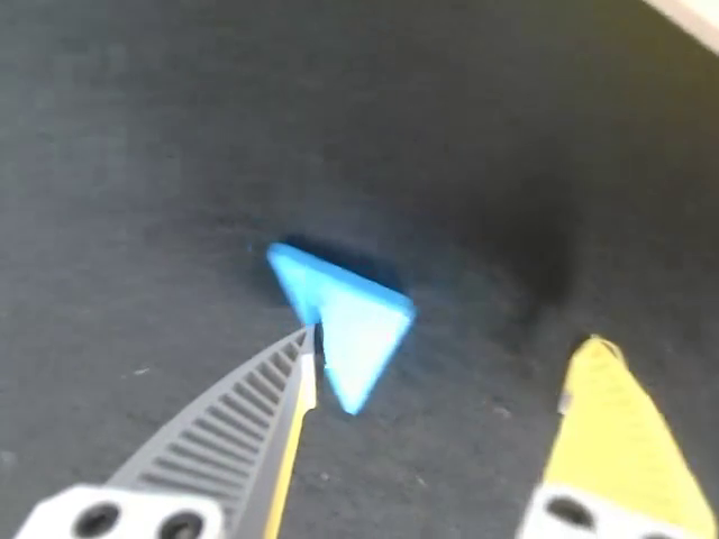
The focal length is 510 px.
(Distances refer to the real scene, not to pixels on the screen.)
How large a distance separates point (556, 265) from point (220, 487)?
85 millimetres

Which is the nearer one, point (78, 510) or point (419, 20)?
point (78, 510)

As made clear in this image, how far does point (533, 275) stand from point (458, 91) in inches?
1.80

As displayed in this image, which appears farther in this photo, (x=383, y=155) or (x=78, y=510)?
(x=383, y=155)

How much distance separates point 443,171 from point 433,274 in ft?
0.080

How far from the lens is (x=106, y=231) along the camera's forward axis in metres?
0.118

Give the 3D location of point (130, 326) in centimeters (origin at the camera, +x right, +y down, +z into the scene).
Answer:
(-5.4, 1.6, 12.8)

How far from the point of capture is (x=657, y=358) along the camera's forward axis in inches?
5.08

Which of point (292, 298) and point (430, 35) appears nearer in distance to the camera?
point (430, 35)

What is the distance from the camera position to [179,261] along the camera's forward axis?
0.121 metres

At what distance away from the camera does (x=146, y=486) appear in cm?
7.8

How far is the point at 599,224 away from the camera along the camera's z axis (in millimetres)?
113

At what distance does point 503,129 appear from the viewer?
0.105 m

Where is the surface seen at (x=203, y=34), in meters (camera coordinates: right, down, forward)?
(-0.027, -0.043, 0.098)

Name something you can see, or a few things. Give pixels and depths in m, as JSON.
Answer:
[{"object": "blue triangle", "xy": [351, 319], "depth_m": 0.120}, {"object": "black table", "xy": [135, 135], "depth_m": 0.108}]

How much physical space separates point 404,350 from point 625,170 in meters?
0.064

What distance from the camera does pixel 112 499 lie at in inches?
2.84

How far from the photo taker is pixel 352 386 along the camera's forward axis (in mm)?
128
